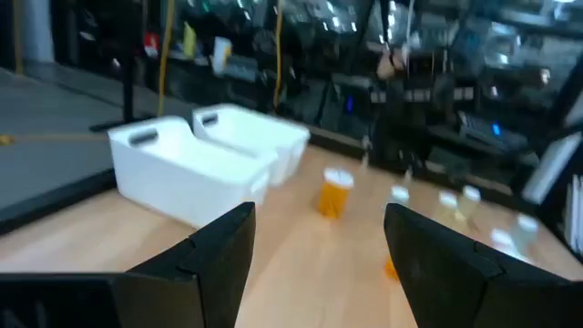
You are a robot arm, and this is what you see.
Question: The white bin seen at column 189, row 178 — how far ahead of the fingertips along the approach axis? Use centimetres.
Answer: approximately 22.2 cm

Question: For the white bin seen at column 189, row 178, what's the left/right correction for the gripper? Use centimetres.
Answer: 13.4 cm to the left

